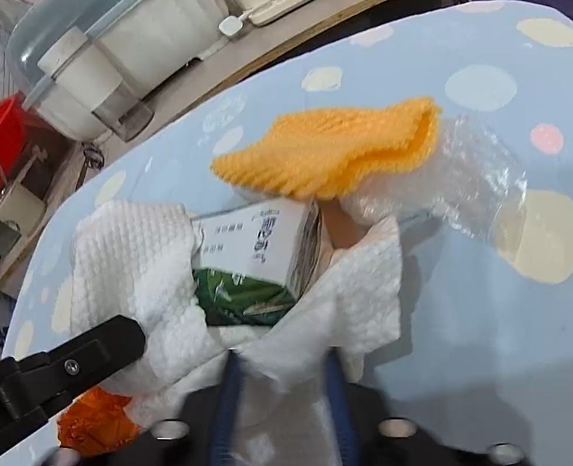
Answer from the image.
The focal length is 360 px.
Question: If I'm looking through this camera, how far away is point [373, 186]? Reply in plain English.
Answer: The camera is 14.4 cm from point [373, 186].

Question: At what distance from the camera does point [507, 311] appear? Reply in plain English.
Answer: Maybe 12.1 cm.

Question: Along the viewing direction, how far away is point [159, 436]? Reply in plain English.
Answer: It's about 6.8 cm away.

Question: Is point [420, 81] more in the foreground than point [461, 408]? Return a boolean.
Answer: False

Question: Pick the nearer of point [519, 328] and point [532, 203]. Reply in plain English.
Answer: Point [519, 328] is nearer.

